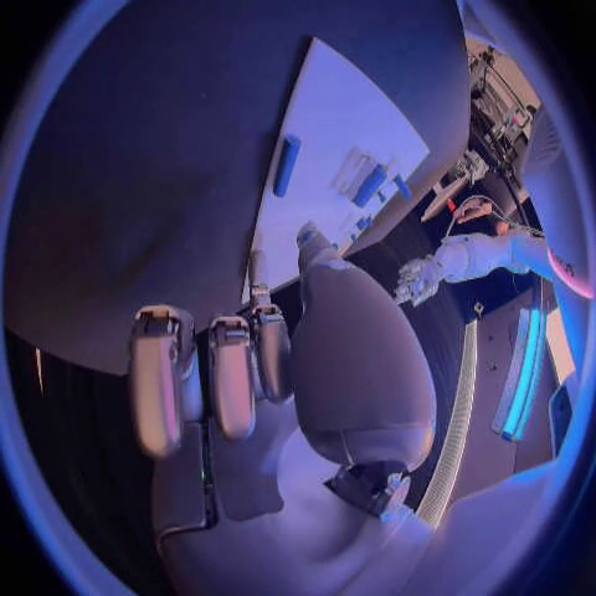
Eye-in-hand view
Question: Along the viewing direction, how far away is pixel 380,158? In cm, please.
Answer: About 20.9 centimeters.

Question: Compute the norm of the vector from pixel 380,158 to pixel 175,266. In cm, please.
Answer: About 31.4 centimeters.

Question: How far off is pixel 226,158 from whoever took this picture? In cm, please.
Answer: About 11.1 centimeters.

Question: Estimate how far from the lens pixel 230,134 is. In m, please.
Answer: About 0.097 meters.

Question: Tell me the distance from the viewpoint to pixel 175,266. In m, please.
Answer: About 0.166 meters.

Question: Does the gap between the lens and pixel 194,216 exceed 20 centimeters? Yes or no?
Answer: No.

